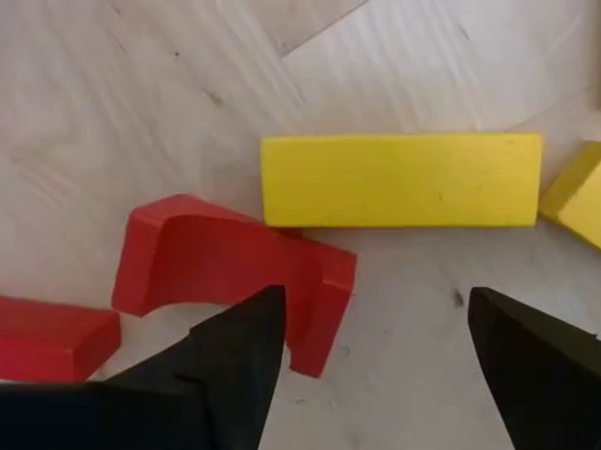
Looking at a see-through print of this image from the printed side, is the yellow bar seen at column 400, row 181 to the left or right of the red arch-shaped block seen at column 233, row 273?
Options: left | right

right

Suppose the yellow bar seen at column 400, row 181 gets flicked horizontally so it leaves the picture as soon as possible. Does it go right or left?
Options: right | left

right

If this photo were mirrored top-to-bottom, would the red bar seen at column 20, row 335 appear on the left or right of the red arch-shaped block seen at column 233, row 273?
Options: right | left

left

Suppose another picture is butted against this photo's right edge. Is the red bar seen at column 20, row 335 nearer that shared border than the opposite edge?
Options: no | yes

no

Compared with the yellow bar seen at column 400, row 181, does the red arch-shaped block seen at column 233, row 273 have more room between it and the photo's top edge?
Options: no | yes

yes

